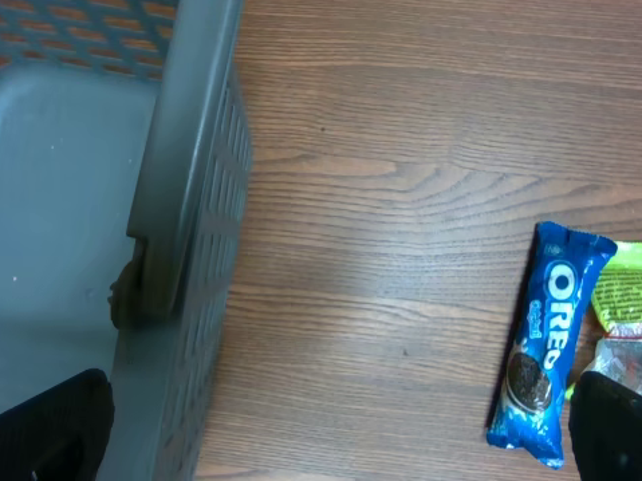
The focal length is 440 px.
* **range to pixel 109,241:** 38.7 centimetres
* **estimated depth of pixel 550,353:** 34.9 centimetres
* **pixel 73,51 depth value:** 34.9 centimetres
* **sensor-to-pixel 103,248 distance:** 38.7 centimetres
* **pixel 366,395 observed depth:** 38.6 centimetres
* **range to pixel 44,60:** 37.4 centimetres
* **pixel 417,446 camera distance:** 38.4 centimetres
